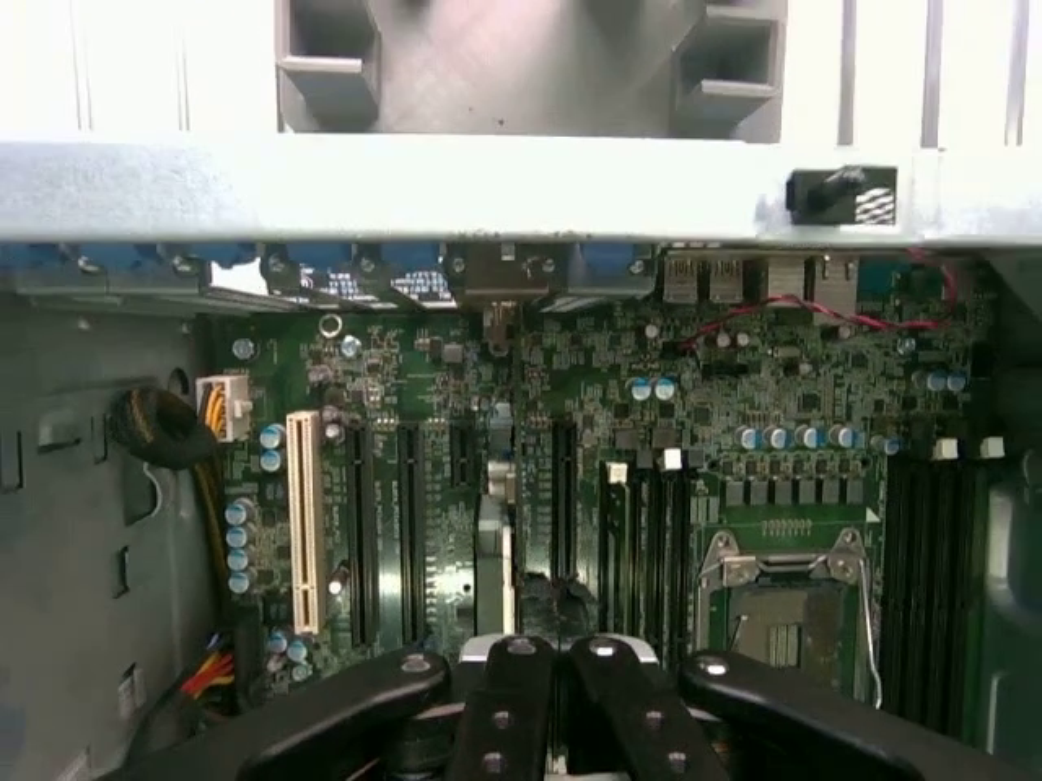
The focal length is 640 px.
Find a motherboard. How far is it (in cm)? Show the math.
Location: (678, 454)
Opposite edges: (225, 471), (886, 478)
Apparent size = sqrt((886 - 225)^2 + (478 - 471)^2) = 661 px
Actual size: about 27.4 cm
Distance from the camera = focal length * actual size / apparent size = 640 * 27.4 / 661 = 26.5 cm
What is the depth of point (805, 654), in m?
0.274
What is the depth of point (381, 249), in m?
0.141
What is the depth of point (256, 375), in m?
0.251
